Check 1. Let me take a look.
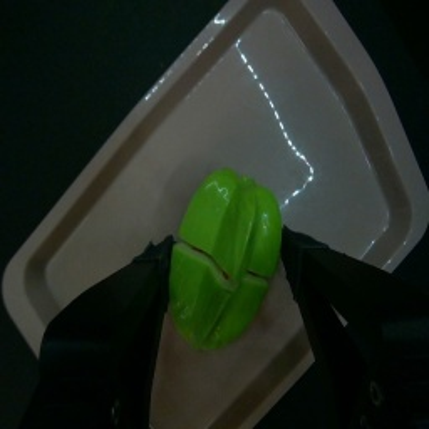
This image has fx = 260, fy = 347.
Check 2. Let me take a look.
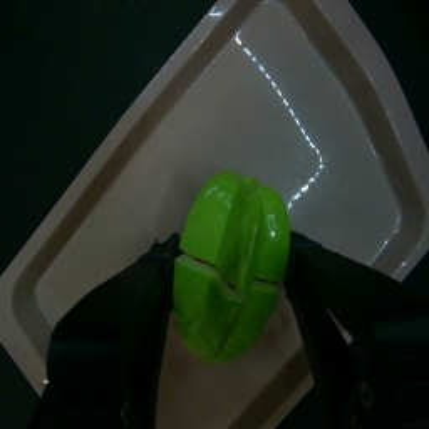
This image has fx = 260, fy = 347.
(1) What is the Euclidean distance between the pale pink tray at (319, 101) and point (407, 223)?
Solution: about 7.7 cm
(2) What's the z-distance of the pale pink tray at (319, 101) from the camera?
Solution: about 15.2 cm
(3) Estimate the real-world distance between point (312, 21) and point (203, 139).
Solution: about 7.8 cm
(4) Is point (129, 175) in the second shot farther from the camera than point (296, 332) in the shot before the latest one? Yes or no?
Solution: no
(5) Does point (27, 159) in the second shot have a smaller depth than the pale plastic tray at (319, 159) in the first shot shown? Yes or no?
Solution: yes
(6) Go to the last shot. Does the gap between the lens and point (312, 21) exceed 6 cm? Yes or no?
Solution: yes
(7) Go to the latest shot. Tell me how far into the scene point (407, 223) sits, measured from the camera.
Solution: about 15.6 cm
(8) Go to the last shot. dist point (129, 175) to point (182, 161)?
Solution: about 3.0 cm
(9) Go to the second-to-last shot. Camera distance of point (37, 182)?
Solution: about 16.3 cm
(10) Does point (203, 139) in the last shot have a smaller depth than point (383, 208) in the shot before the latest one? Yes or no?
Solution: yes
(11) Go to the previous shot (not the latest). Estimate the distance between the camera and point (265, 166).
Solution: about 16.9 cm
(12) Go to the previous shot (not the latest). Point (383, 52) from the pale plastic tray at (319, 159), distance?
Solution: about 6.7 cm
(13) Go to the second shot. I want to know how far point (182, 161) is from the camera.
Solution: about 15.0 cm
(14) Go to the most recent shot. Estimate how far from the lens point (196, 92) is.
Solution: about 14.8 cm
